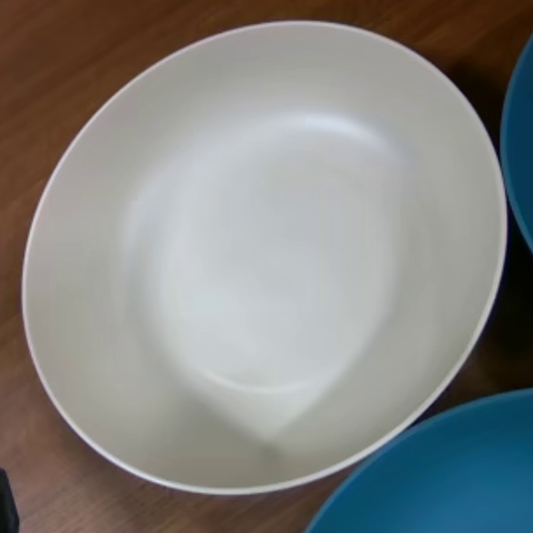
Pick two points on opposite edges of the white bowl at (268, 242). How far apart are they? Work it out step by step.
Physical size ≈ 19.9 cm
Edge pixels: (53, 398), (476, 116)
Apparent size = √((476 - 53)² + (398 - 116)²) = 508 px
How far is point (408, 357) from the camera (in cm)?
23.0
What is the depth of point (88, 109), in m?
0.340
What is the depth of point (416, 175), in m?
0.255
